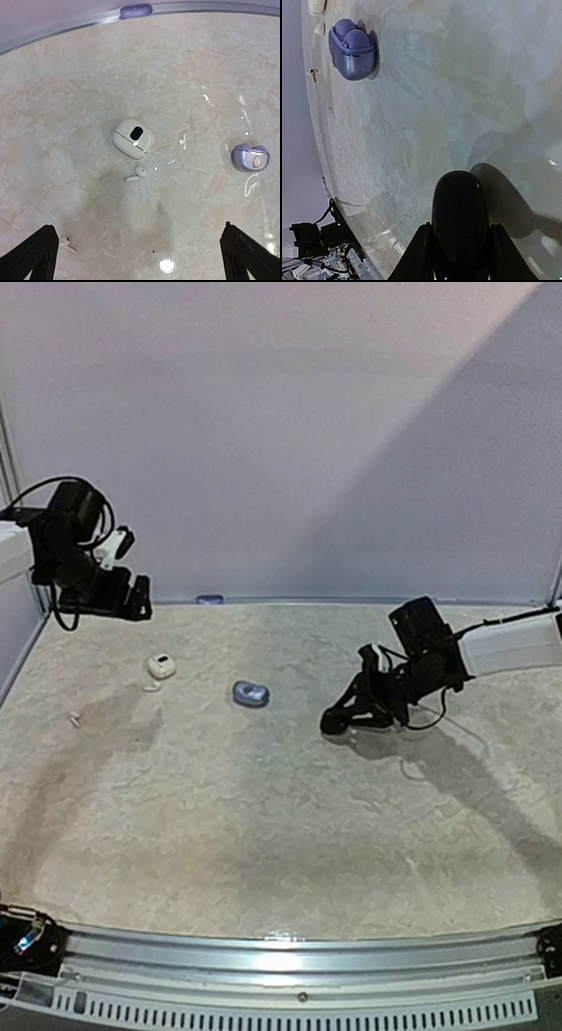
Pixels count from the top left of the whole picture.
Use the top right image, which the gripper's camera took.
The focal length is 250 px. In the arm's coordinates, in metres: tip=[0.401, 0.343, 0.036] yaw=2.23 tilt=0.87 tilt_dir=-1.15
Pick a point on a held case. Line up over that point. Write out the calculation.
Held case: pixel (459, 215)
Spot straight below the gripper: (500, 210)
Offset right in the image: about 0.004 m
Offset up in the image: about 0.016 m, after correcting for the viewing angle (in raw pixels, the point is below the landing spot)
Image right, in the arm's axes = (cos(yaw), sin(yaw)) = (cos(2.23), sin(2.23)) = (-0.612, 0.790)
Image up, in the arm's axes = (-sin(yaw), cos(yaw)) = (-0.790, -0.612)
Move = offset right * image right + offset up * image up = 0.004 * (-0.612, 0.790) + 0.016 * (-0.790, -0.612) = (-0.015, -0.007) m
New position = tip + move = (0.401, 0.343) + (-0.015, -0.007) = (0.386, 0.336) m
Distance to move = sqrt((-0.015)^2 + (-0.007)^2) = 0.017 m
Lined up before moving (within 0.02 m)? 0.017 < 0.02, so yes
